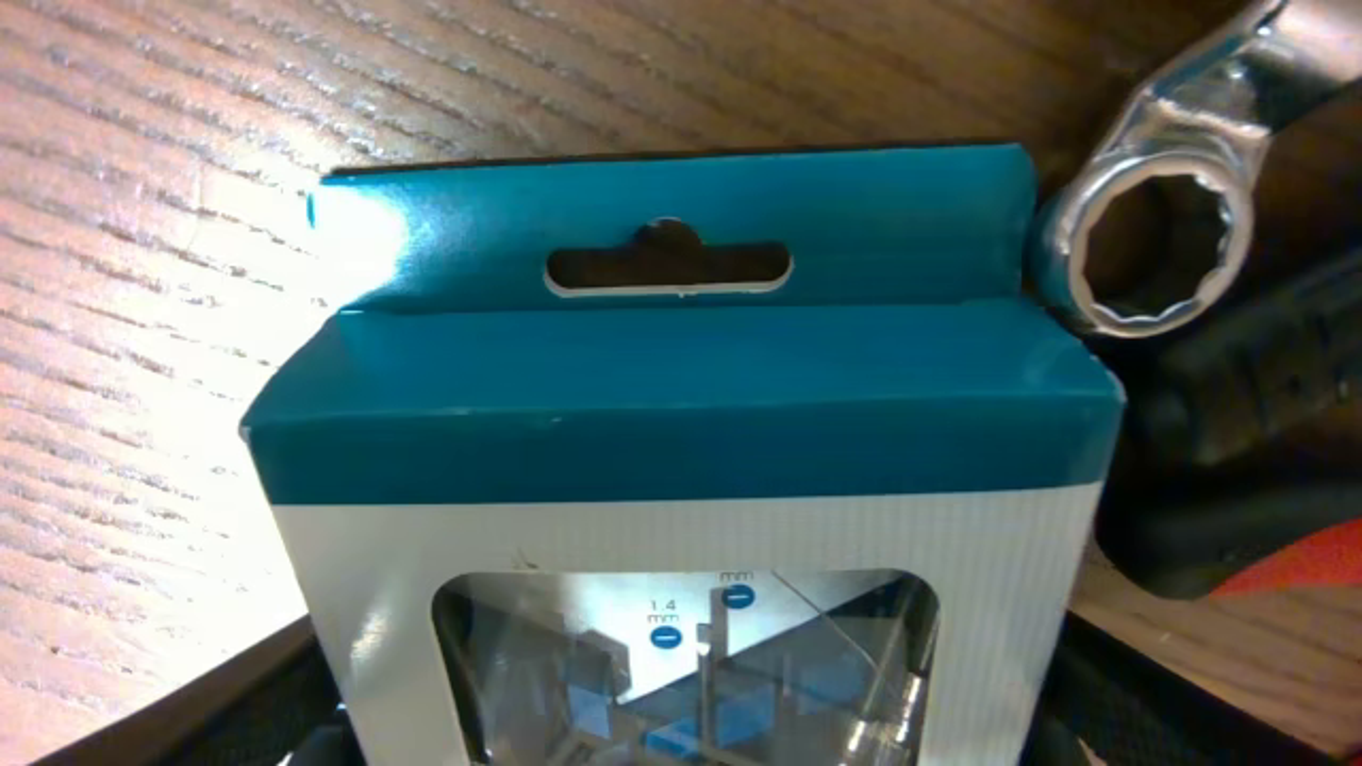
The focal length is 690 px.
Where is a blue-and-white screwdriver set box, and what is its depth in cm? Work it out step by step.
Position in the image: (684, 513)
Edge pixels: (259, 474), (1110, 451)
Size in pixels = sqrt((1110 - 259)^2 + (474 - 451)^2) = 851 px
Actual size ≈ 7.3 cm
Distance from the camera = focal length * actual size / size in pixels = 690 * 7.3 / 851 = 5.9 cm
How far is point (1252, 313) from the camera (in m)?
0.07
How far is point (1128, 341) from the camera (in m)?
0.07
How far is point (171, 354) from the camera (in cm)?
8.0
